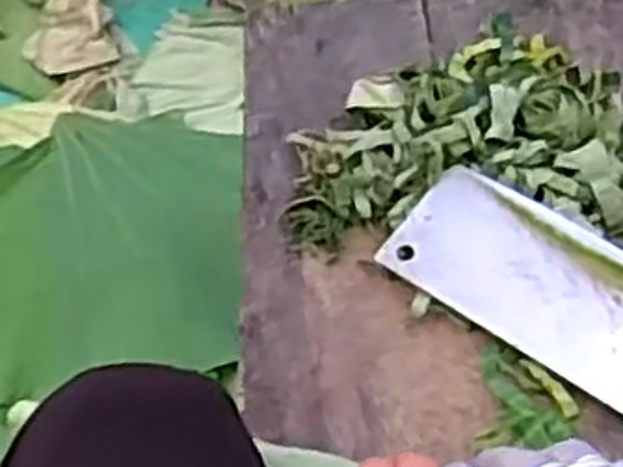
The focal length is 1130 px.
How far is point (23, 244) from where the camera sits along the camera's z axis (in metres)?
1.010

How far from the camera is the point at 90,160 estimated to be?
1070 mm

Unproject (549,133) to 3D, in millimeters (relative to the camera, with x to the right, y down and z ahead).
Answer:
(141, -59, 652)

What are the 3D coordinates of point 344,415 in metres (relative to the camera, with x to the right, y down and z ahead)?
(0.019, 0.096, 0.600)

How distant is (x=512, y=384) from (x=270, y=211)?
18.1 centimetres

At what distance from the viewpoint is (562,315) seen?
23.51 inches

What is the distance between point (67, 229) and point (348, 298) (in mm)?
434

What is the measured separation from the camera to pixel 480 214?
63.1cm

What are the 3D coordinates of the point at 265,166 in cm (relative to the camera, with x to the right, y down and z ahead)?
(-2.6, -4.0, 69.7)

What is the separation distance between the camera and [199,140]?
1065 millimetres

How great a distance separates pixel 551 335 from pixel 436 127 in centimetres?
14.5

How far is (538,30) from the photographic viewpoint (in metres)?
0.729

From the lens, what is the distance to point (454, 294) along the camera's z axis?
2.000 feet

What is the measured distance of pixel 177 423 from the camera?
50.5cm

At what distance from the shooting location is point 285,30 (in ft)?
2.480
